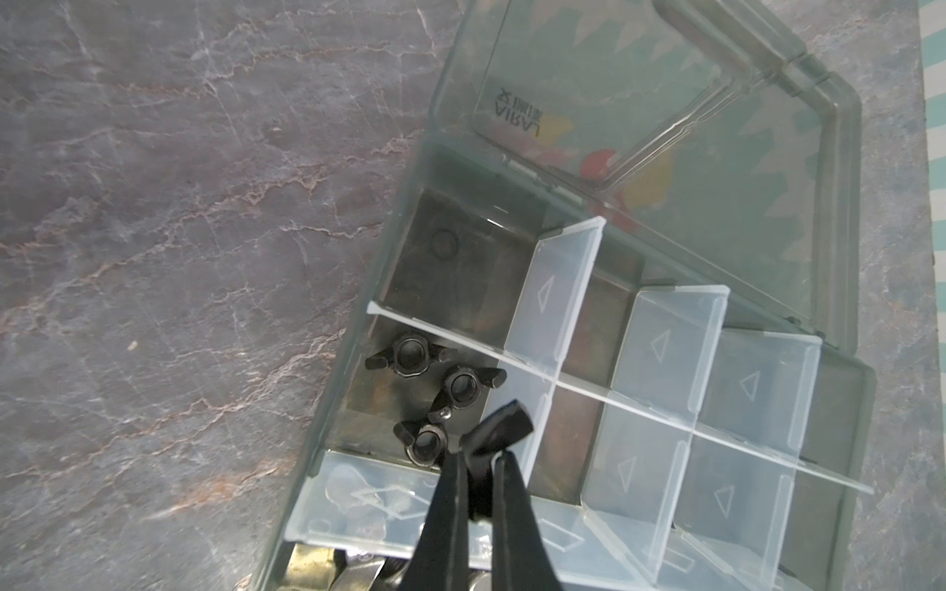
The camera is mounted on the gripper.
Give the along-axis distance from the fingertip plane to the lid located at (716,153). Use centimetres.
17.4cm

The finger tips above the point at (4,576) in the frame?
yes

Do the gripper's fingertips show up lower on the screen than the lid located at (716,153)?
yes

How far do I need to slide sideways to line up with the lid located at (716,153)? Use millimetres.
161mm to the right

